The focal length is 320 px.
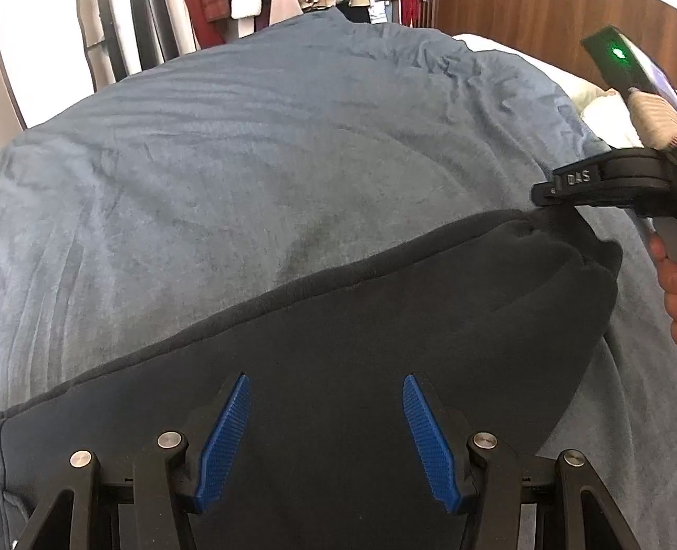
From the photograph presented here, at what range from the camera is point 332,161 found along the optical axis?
1.036ft

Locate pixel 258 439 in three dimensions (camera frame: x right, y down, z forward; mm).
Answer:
(-37, 75, 131)

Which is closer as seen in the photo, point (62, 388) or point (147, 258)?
point (62, 388)

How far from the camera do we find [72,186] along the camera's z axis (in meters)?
0.332

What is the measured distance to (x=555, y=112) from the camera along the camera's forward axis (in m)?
0.390

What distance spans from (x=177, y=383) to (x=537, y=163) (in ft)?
1.256

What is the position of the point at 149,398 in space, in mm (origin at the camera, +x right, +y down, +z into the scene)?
(-96, 62, 136)

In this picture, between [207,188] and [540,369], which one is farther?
[207,188]

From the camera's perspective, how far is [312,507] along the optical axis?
0.110 meters

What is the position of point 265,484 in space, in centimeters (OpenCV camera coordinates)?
(-3.1, 9.0, 11.6)

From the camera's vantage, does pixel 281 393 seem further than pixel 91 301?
No

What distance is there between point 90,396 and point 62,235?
0.246m

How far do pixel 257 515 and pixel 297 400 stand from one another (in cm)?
5.9

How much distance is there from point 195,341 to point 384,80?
54.2 cm

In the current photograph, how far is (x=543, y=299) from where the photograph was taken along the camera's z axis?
0.172m

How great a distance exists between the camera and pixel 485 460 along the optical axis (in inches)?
2.49

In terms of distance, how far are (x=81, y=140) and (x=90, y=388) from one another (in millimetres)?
608

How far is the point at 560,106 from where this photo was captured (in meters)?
0.395

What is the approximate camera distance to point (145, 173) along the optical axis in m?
0.323

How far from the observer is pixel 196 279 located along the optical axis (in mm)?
217

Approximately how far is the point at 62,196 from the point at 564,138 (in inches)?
28.47

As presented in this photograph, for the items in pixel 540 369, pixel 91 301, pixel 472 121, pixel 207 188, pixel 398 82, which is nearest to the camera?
pixel 540 369

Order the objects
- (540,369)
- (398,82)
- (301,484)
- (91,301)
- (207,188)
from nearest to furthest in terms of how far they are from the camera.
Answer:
(301,484) < (540,369) < (91,301) < (207,188) < (398,82)
